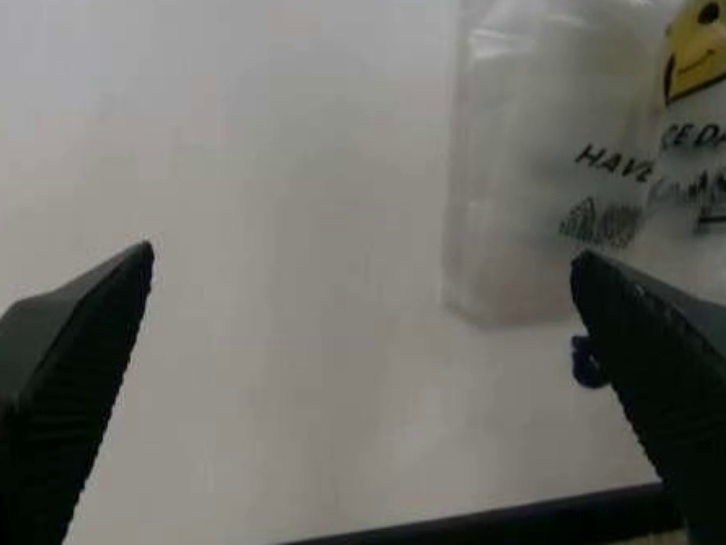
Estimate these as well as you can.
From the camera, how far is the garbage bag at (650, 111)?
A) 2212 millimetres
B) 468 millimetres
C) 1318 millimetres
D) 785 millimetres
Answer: B
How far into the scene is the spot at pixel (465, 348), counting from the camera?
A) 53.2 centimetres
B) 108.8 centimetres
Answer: A
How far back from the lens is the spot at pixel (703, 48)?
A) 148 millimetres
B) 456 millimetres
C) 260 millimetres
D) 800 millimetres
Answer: B
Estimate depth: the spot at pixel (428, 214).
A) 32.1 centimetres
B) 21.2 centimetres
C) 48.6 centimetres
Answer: C
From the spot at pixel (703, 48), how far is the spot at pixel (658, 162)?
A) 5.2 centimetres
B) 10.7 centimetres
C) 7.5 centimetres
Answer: C
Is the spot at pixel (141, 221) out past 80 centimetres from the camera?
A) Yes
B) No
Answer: B
